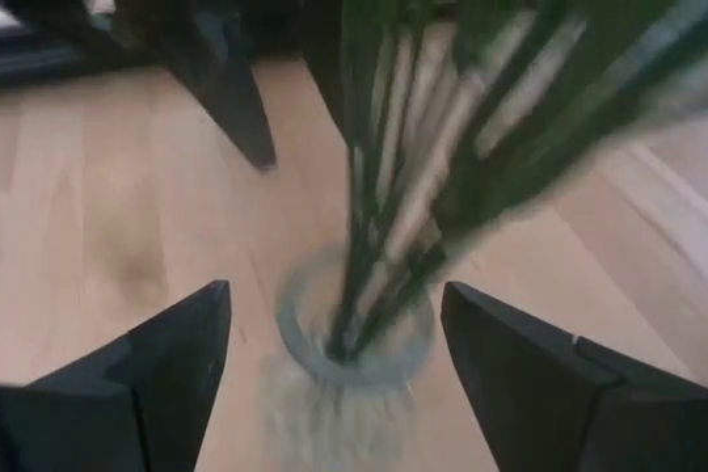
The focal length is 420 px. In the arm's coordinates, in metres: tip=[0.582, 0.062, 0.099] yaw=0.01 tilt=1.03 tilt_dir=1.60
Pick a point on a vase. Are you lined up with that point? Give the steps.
Vase: pixel (337, 405)
Going straight down, the gripper lands at: (332, 406)
Gap right in the image ≈ 0.003 m
Gap up in the image ≈ 0.001 m
Image right, in the arm's axes = (cos(yaw), sin(yaw)) = (cos(0.01), sin(0.01)) = (1.000, 0.010)
Image up, in the arm's axes = (-sin(yaw), cos(yaw)) = (-0.010, 1.000)
Move = gap right · image right + gap up · image up = 0.003 · (1.000, 0.010) + 0.001 · (-0.010, 1.000) = (0.003, 0.001) m
Goal = tip + move = (0.582, 0.062) + (0.003, 0.001) = (0.585, 0.063) m
Length of the move = √(0.003² + 0.001²) = 0.003 m
Lined up (within 0.02 m)? 0.003 < 0.02, so yes
